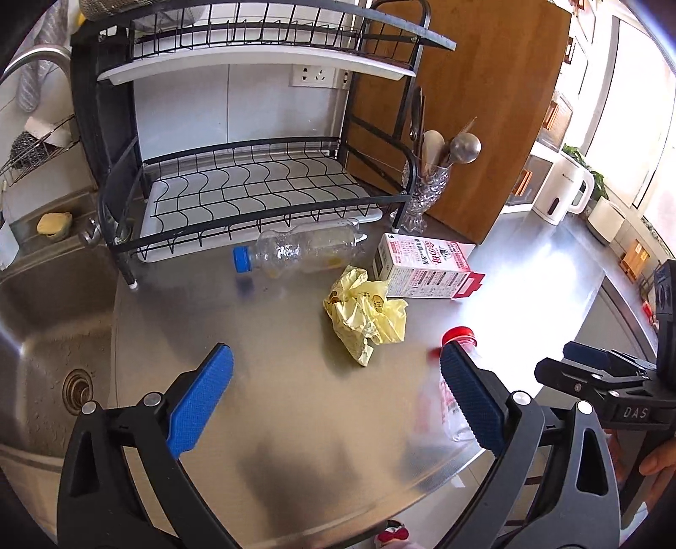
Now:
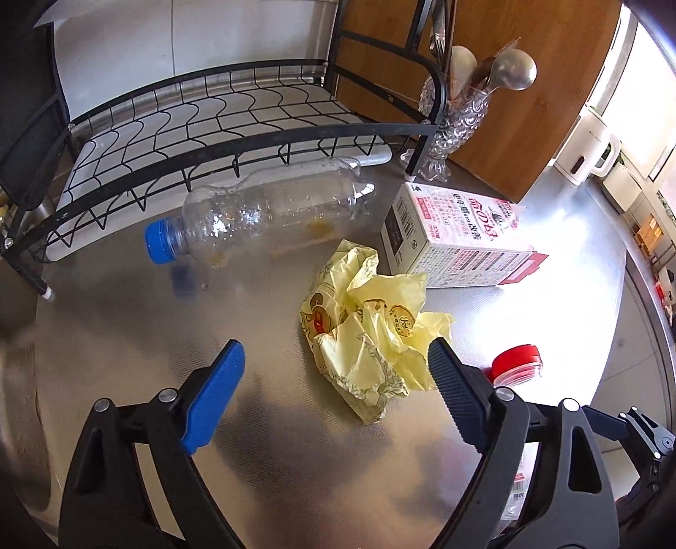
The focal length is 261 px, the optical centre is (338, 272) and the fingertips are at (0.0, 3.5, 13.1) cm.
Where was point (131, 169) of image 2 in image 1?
[212, 213]
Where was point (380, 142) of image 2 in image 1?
[374, 207]
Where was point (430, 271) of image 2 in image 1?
[398, 284]
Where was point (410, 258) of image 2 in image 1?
[385, 275]
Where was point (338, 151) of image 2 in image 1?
[347, 214]
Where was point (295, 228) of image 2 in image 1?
[320, 258]
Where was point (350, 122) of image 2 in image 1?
[355, 192]
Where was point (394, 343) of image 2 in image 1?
[372, 311]
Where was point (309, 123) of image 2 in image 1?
[329, 193]
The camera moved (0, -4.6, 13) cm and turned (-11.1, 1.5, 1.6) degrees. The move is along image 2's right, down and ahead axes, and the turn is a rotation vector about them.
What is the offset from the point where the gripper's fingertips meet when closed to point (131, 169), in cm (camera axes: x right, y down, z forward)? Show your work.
Same point in image 1: (212, 213)
Lens distortion: too large to triangulate
Estimated depth ≈ 16.6 cm
Right of the camera ≈ -18.7 cm
Down from the camera ≈ -9.2 cm
From the fingertips = (right, down, depth) - fingertips = (-18.7, -9.2, 16.6) - (0.0, 3.5, 13.1) = (-18.7, -12.7, 3.5) cm
Between the fingers? no
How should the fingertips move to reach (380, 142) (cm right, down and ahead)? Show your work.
Same point in image 1: (374, 207)
Lens distortion: too large to triangulate
Estimated depth ≈ 23.3 cm
Right of the camera ≈ 4.2 cm
Down from the camera ≈ -12.8 cm
From the fingertips = (right, down, depth) - fingertips = (4.2, -12.8, 23.3) - (0.0, 3.5, 13.1) = (4.2, -16.3, 10.2) cm
Between the fingers? no
